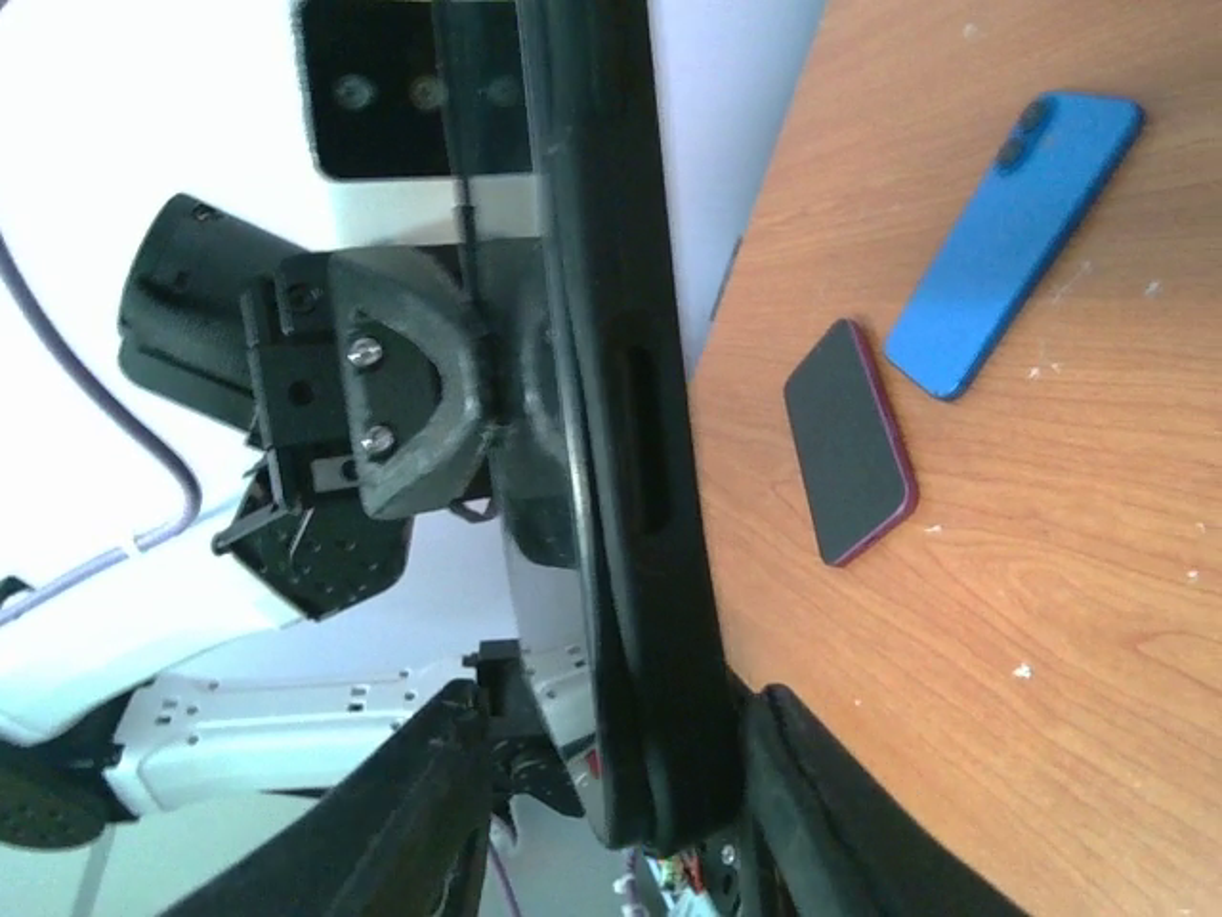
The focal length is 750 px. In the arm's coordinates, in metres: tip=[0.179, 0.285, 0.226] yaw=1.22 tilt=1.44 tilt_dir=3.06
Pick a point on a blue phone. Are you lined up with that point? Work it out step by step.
Blue phone: pixel (1072, 138)
Spot straight below the gripper: right of the picture
Offset right in the picture ≈ 0.050 m (measured parallel to the ground, though from here the point appears left of the landing spot)
Offset up in the picture ≈ 0.292 m
Picture right, in the arm's axes = (cos(yaw), sin(yaw)) = (cos(1.22), sin(1.22)) = (0.344, 0.939)
Picture up, in the arm's axes = (-sin(yaw), cos(yaw)) = (-0.939, 0.344)
Move = offset right × picture right + offset up × picture up = 0.050 × (0.344, 0.939) + 0.292 × (-0.939, 0.344) = (-0.257, 0.147) m
New position = tip + move = (0.179, 0.285) + (-0.257, 0.147) = (-0.078, 0.432) m
Length of the move = √((-0.257)² + 0.147²) = 0.296 m
Lined up (within 0.02 m)? 0.296 ≥ 0.02, so no
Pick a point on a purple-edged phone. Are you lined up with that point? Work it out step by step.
Purple-edged phone: pixel (854, 463)
Spot straight below the gripper: right of the picture
Offset right in the picture ≈ -0.126 m
Offset up in the picture ≈ 0.245 m
Picture right, in the arm's axes = (cos(yaw), sin(yaw)) = (cos(1.22), sin(1.22)) = (0.344, 0.939)
Picture up, in the arm's axes = (-sin(yaw), cos(yaw)) = (-0.939, 0.344)
Move = offset right × picture right + offset up × picture up = -0.126 × (0.344, 0.939) + 0.245 × (-0.939, 0.344) = (-0.273, -0.034) m
New position = tip + move = (0.179, 0.285) + (-0.273, -0.034) = (-0.094, 0.251) m
Length of the move = √((-0.273)² + (-0.034)²) = 0.275 m
Lined up (within 0.02 m)? 0.275 ≥ 0.02, so no
